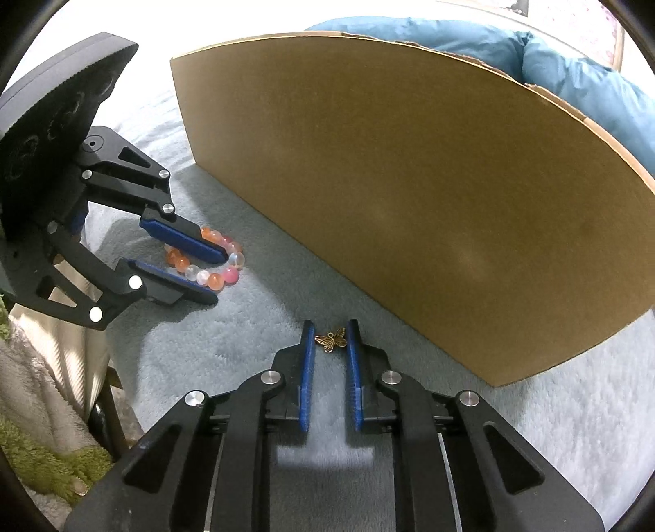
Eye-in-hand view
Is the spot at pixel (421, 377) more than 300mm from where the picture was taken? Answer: no
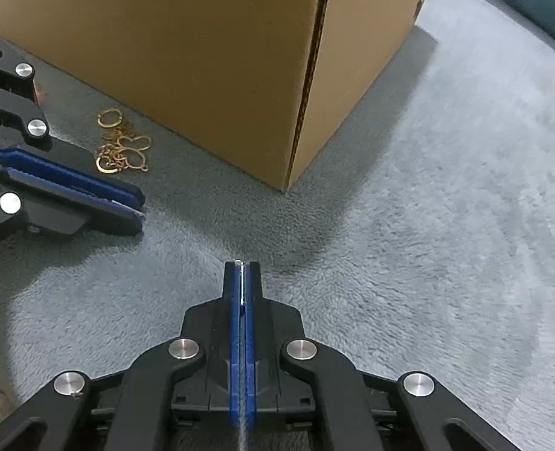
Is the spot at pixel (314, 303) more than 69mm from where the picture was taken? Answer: yes
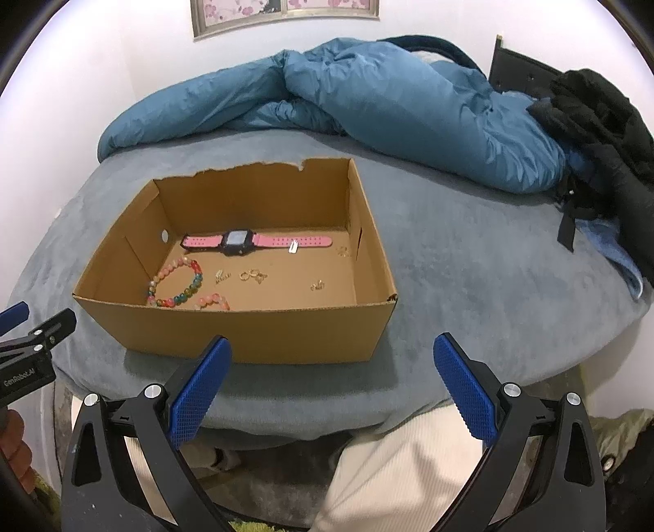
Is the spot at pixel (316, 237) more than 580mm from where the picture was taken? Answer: no
